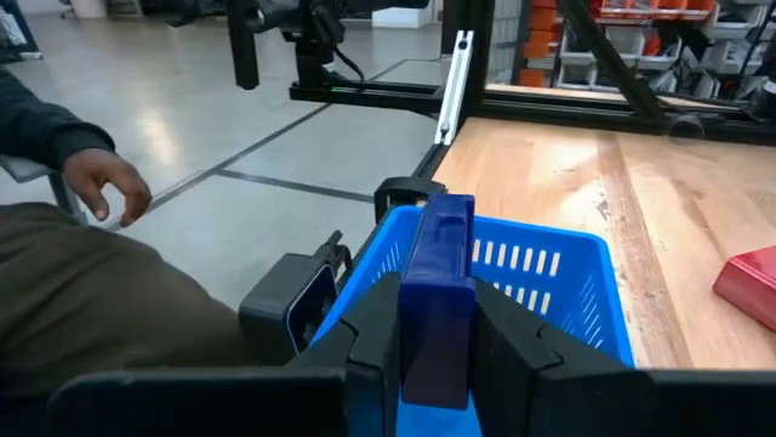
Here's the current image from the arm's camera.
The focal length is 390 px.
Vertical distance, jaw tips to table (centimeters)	9.8
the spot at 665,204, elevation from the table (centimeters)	0.0
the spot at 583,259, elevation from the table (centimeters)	4.9
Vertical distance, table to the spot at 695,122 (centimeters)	2.3
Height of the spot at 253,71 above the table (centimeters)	5.9
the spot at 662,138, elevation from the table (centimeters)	0.0
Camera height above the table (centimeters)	17.3
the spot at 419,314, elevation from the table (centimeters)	11.0
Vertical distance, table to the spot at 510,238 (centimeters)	5.2
